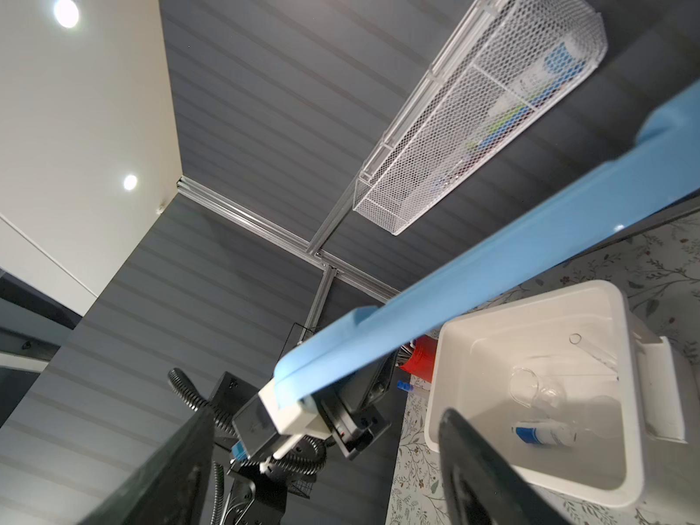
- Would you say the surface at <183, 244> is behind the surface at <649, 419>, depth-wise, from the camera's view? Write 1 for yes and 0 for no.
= 1
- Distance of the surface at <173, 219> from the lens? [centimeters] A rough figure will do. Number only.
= 87
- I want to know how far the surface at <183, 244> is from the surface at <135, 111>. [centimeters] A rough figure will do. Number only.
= 78
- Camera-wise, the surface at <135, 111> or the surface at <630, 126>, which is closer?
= surface at <630, 126>
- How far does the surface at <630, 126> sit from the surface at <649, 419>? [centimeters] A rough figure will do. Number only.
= 39
